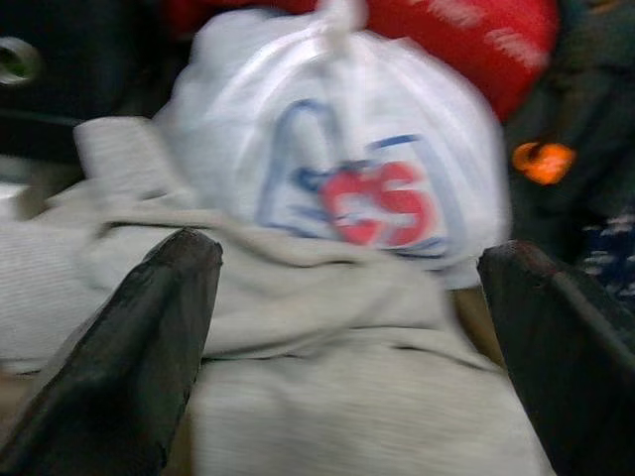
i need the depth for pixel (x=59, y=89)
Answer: Maybe 0.244 metres.
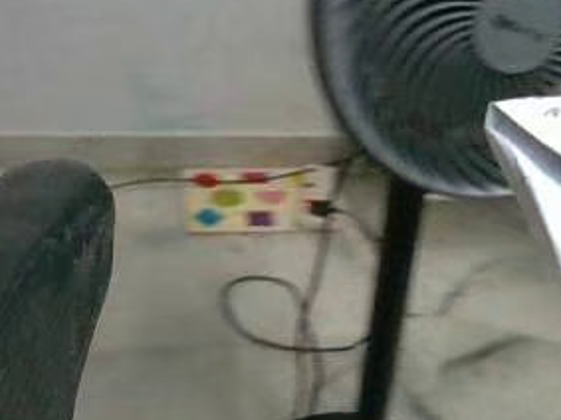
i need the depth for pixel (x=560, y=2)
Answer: Maybe 0.503 metres.
